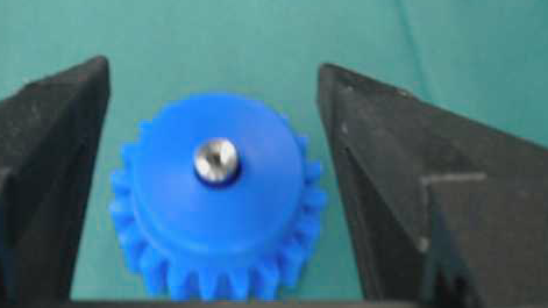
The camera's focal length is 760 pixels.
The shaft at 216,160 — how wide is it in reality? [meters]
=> 0.012
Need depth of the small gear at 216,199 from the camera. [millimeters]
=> 208
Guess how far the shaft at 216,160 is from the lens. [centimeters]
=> 21.0
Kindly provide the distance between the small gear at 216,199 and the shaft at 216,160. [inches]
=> 0.4
